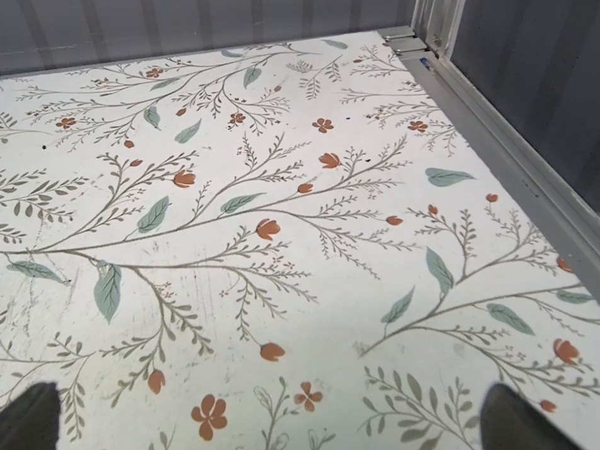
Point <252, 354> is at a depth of 22 centimetres.
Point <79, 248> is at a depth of 26 centimetres.
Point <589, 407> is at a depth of 21 centimetres.
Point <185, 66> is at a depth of 39 centimetres.
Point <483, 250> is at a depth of 26 centimetres.
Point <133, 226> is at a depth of 27 centimetres.
